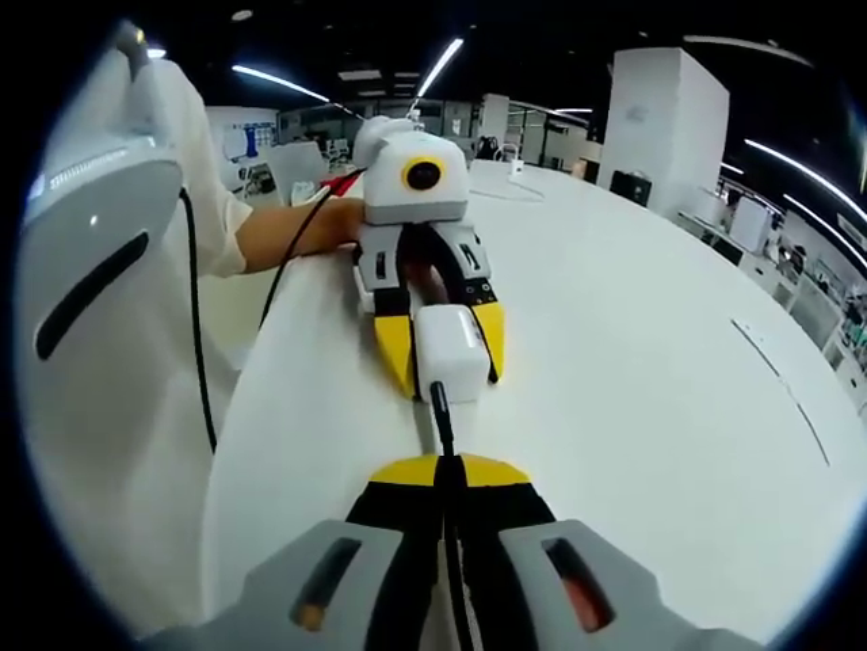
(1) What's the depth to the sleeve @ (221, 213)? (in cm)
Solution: I'd estimate 24.3 centimetres.
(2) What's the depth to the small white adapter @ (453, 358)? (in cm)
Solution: I'd estimate 14.8 centimetres.
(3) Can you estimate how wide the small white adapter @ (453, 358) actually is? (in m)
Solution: Roughly 0.037 metres.
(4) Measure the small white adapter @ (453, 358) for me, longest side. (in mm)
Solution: I make the small white adapter @ (453, 358) about 57 millimetres.
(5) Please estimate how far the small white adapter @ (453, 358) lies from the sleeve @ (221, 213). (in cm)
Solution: About 33.3 centimetres.
